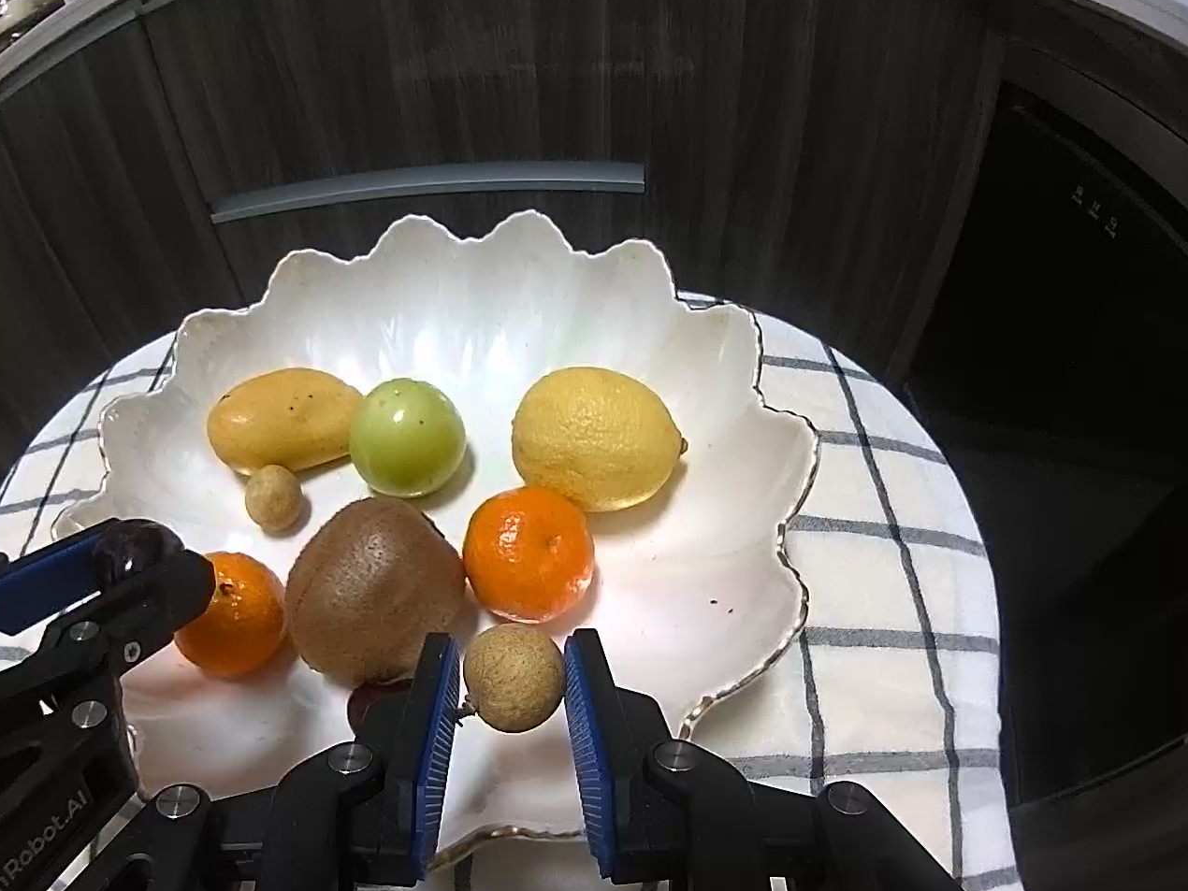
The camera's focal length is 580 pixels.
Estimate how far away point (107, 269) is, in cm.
75.6
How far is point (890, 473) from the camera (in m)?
0.240
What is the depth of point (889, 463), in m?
0.244
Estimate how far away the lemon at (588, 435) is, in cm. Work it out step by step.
Real span ~ 6.2 cm
Edges: (519, 403), (672, 475)
Span in pixels = sqrt((672 - 519)**2 + (475 - 403)**2) = 169 px
Depth = focal length * real span / span in pixels = 580 * 6.2 / 169 = 21.3 cm
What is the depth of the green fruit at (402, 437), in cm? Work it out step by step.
Real span ~ 4.9 cm
Edges: (350, 427), (467, 450)
Span in pixels = sqrt((467 - 350)**2 + (450 - 427)**2) = 119 px
Depth = focal length * real span / span in pixels = 580 * 4.9 / 119 = 23.9 cm
